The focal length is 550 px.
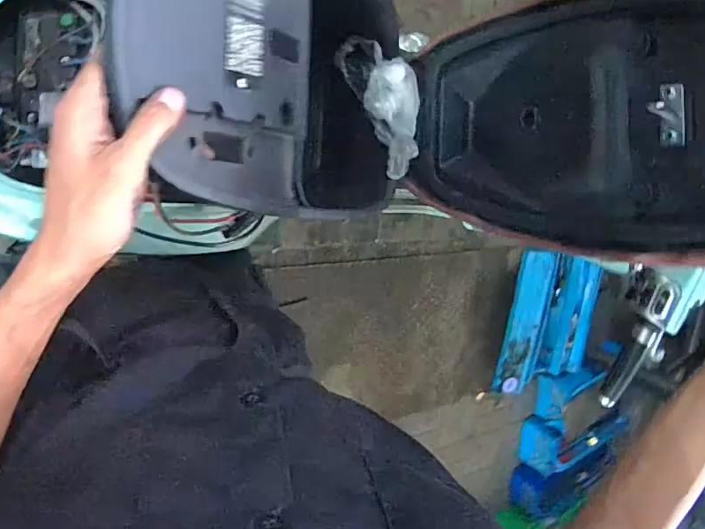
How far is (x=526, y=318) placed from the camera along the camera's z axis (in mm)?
1847

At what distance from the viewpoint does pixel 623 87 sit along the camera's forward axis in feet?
1.85

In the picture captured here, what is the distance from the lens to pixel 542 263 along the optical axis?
1829mm

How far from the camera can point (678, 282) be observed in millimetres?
621

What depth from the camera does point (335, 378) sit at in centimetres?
172.9

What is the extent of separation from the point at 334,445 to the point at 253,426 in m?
0.05

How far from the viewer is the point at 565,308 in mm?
2087

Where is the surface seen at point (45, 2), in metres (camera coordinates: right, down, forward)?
(-0.334, -0.298, 0.492)

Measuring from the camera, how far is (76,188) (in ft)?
0.86

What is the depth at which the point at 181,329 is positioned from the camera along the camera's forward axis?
40.8 centimetres

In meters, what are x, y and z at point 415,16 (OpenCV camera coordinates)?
(0.212, -0.722, 1.500)

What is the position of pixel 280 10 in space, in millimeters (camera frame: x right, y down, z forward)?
(-50, -197, 390)

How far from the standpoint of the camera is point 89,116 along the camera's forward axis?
0.869ft
